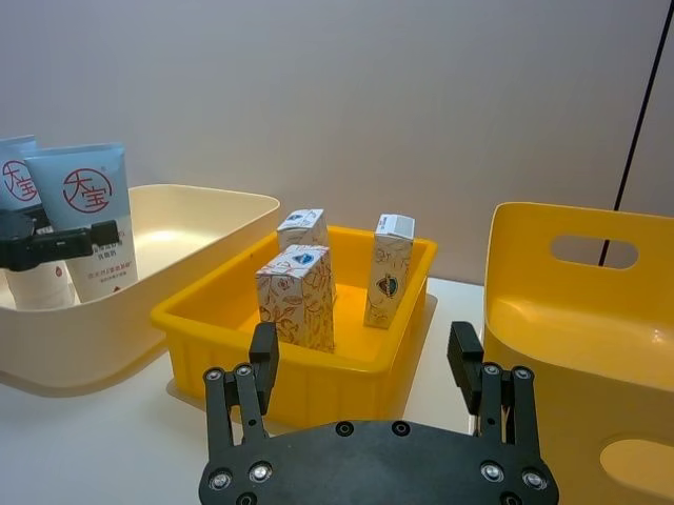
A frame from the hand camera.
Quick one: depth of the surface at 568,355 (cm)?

~38.9 cm.

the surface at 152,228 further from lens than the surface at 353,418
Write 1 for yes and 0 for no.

1

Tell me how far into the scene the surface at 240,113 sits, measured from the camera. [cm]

~55.2 cm.

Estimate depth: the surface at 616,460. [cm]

~28.1 cm.

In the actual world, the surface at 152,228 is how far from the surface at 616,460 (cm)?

~62.1 cm.

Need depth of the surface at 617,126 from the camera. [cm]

~40.8 cm.

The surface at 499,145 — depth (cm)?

~45.3 cm.

